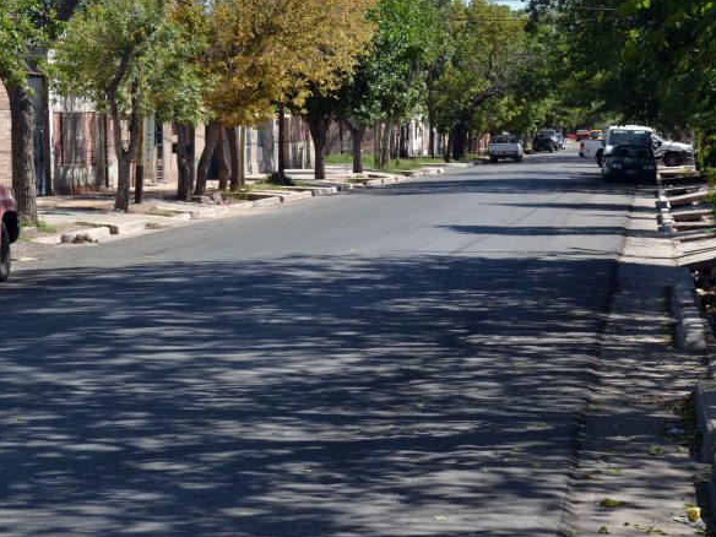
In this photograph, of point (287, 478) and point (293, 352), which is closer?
point (287, 478)

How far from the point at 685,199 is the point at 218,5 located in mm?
13612

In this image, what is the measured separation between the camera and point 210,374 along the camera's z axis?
10546mm

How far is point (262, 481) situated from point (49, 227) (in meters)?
19.6

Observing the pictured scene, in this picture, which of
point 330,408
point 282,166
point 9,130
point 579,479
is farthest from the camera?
point 282,166

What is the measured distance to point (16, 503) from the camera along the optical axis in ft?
21.8

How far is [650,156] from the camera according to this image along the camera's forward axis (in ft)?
164

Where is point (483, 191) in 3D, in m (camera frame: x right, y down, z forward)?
(4.00, -2.44, 43.22)

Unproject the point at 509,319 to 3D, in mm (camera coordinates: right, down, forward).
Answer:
(1595, 536, 14316)

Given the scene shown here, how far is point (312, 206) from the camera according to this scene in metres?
36.7

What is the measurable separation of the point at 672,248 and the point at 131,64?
13388mm

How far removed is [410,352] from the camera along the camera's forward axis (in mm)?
11894

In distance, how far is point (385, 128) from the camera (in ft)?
221

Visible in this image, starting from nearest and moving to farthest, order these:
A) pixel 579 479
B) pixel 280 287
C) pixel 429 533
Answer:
pixel 429 533 < pixel 579 479 < pixel 280 287

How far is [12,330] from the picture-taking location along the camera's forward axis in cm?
1268

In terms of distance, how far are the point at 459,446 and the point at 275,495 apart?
1704mm

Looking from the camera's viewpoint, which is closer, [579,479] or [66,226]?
[579,479]

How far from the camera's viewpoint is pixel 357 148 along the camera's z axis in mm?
59347

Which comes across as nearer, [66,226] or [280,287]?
[280,287]

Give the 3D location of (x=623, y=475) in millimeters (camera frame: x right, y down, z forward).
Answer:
(1527, 1189, 7823)

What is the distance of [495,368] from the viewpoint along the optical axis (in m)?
11.3

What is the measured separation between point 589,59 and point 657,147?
2379cm

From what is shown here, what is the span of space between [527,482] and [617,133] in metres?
48.3
